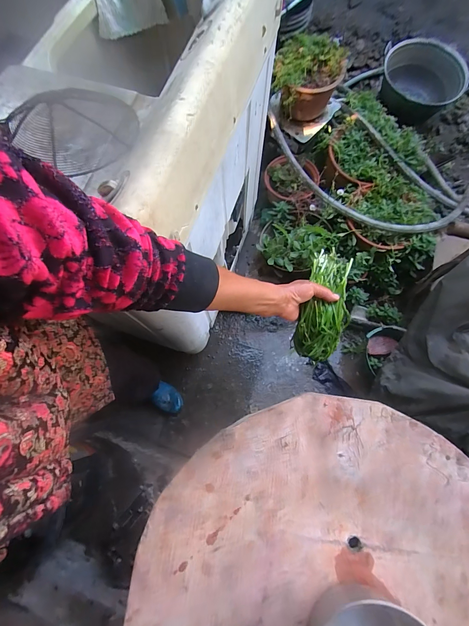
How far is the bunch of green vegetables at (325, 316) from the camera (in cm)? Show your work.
Endpoints: (339, 256), (310, 360)
Real span ≈ 19.6 cm
Span in the image = √((339 - 310)² + (360 - 256)²) = 108 px
Focal length ≈ 290 px
Depth = focal length × real span / span in the image = 290 × 19.6 / 108 = 52.6 cm
